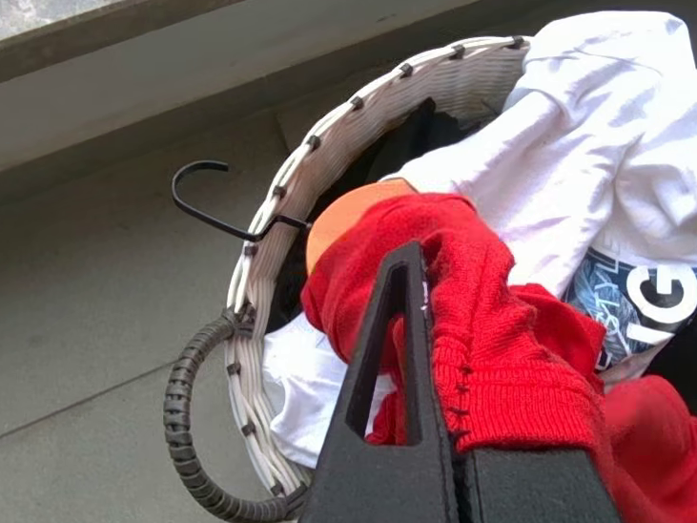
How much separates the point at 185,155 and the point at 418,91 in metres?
0.388

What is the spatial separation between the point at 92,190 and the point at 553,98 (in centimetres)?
54.6

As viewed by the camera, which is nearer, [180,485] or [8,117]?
[8,117]

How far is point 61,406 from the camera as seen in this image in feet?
2.266

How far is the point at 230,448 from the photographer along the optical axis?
67.3 cm

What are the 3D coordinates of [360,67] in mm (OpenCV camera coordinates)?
(16, -235, 762)

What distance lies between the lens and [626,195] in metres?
0.405

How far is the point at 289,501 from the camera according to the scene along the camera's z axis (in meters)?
0.367

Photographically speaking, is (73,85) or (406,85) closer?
(406,85)

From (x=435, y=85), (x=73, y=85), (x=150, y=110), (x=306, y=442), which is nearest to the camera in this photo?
(x=306, y=442)

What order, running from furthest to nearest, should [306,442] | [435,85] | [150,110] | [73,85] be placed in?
[150,110] > [73,85] > [435,85] > [306,442]

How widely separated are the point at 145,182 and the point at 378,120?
393mm

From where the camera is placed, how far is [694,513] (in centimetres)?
27.4

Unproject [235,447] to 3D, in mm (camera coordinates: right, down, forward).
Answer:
(-123, 202, 673)

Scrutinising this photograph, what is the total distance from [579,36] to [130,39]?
356mm

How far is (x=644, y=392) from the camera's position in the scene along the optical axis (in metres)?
0.259

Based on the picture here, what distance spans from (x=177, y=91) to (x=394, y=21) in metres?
0.243

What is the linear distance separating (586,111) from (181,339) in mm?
499

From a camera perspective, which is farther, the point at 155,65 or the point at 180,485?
the point at 180,485

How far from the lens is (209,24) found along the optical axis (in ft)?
1.803

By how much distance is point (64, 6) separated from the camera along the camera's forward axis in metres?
0.485

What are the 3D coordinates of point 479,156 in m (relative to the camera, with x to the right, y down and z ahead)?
(0.084, -0.067, 0.399)

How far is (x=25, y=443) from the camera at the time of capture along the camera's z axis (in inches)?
26.83
